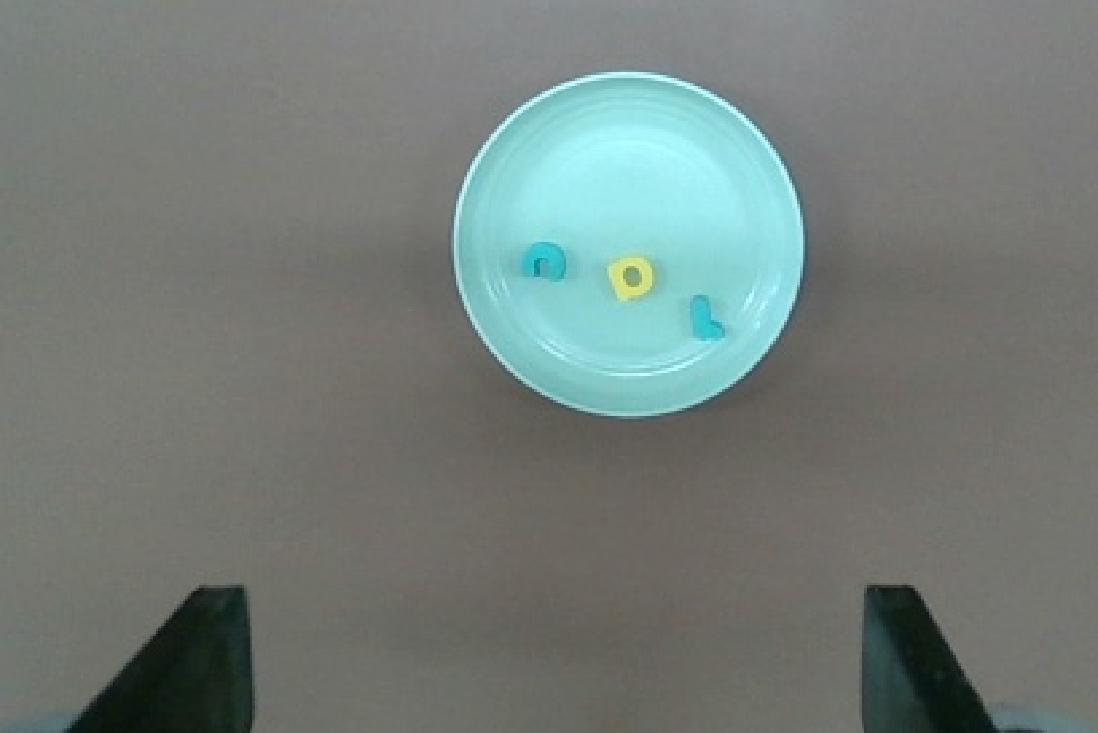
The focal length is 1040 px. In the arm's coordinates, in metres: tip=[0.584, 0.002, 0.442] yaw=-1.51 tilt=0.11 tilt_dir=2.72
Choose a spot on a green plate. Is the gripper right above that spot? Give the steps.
Green plate: at (634, 149)
Where the gripper would land: (647, 181)
Offset right in the picture ≈ -0.006 m
Offset up in the picture ≈ 0.019 m
Picture right, in the arm's axes = (cos(yaw), sin(yaw)) = (cos(-1.51), sin(-1.51)) = (0.061, -0.998)
Picture up, in the arm's axes = (-sin(yaw), cos(yaw)) = (0.998, 0.061)
Move = offset right × picture right + offset up × picture up = -0.006 × (0.061, -0.998) + 0.019 × (0.998, 0.061) = (0.019, 0.007) m
Target = tip + move = (0.584, 0.002) + (0.019, 0.007) = (0.603, 0.009) m
Length of the move = √(0.019² + 0.007²) = 0.02025 m
Lined up (within 0.02 m)? 0.02025 ≥ 0.02, so no
